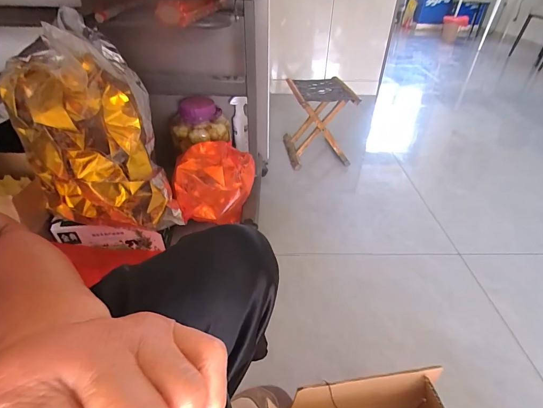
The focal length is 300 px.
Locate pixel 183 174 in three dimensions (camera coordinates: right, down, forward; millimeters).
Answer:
(-250, -84, 877)

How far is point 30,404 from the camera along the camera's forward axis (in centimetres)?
10.2

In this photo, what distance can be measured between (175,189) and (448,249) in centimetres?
86.9

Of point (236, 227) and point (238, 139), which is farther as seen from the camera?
point (238, 139)

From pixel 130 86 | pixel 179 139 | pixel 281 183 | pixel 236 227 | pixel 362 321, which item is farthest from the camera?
pixel 281 183

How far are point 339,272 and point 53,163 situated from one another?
30.30 inches

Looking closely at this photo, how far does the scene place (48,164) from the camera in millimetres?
665

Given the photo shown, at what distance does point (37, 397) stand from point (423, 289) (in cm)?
93.6

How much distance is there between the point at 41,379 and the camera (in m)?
0.108

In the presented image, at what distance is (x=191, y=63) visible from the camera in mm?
1115

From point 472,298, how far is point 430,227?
0.284 m

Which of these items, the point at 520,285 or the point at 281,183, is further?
the point at 281,183

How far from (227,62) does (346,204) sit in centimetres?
67.1

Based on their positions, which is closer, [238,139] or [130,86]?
[130,86]

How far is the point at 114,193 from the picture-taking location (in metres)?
0.731

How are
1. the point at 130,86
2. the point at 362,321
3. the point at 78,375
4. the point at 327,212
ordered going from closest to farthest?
1. the point at 78,375
2. the point at 130,86
3. the point at 362,321
4. the point at 327,212

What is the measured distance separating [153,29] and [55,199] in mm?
645

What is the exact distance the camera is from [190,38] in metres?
0.988

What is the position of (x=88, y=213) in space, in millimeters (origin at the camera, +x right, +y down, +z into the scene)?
(-446, 25, 753)

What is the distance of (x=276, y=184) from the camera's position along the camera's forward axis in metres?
1.334

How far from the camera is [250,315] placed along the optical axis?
350 mm

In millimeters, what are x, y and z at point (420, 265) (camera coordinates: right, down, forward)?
(458, 188, 920)

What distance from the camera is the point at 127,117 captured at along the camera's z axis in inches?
27.91
